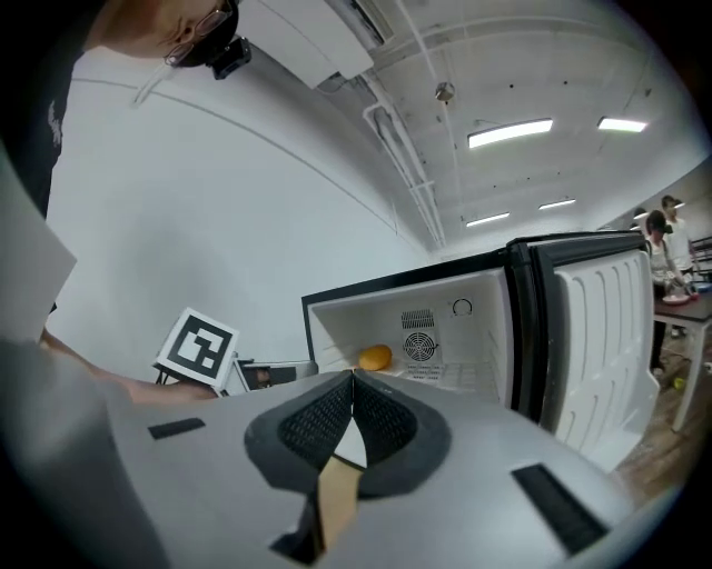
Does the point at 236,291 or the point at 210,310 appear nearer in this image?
the point at 210,310

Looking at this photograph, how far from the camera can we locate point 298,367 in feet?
0.649

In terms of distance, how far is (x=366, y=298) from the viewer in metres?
0.278

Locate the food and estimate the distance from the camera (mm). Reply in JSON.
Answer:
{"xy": [375, 357], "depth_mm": 385}

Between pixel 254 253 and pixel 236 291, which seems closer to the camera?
pixel 236 291

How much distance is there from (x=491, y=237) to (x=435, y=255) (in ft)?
5.268

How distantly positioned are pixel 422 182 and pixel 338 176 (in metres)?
1.413

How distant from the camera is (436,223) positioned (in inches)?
126.63

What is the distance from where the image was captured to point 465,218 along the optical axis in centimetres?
356.0

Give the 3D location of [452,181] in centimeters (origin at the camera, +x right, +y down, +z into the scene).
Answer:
(182.9, -197.6, 264.6)

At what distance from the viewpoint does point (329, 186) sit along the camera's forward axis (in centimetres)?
102.9

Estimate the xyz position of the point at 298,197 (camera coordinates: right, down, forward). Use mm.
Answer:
(-295, -453, 782)

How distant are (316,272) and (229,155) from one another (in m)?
0.650

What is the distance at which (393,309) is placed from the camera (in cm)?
45.7

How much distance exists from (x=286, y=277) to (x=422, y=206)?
2566 mm

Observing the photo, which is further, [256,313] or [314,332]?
[256,313]

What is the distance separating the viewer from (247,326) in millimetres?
492

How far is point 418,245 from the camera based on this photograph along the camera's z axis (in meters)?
3.310
